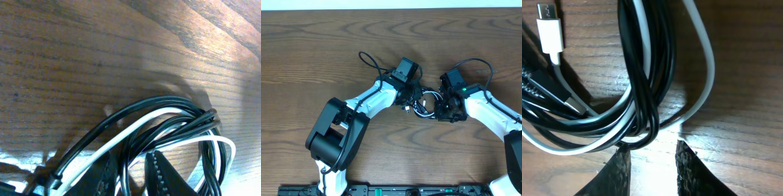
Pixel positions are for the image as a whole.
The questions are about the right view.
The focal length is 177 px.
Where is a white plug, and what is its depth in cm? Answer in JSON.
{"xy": [547, 24], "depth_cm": 8.9}
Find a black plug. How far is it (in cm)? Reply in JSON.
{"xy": [548, 86], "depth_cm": 9.8}
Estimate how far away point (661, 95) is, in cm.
8.9
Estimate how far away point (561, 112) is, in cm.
10.3
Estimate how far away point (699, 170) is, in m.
0.064
